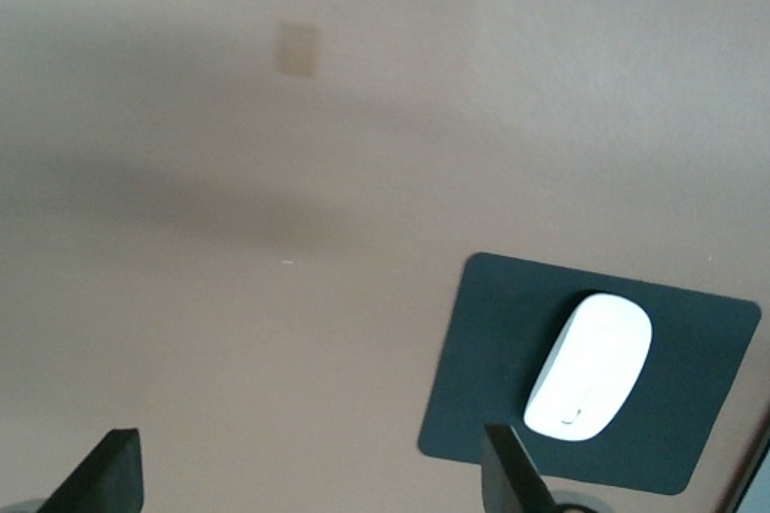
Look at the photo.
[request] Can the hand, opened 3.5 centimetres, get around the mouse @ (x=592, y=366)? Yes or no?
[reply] no
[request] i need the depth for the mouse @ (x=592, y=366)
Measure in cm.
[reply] ~37.5 centimetres
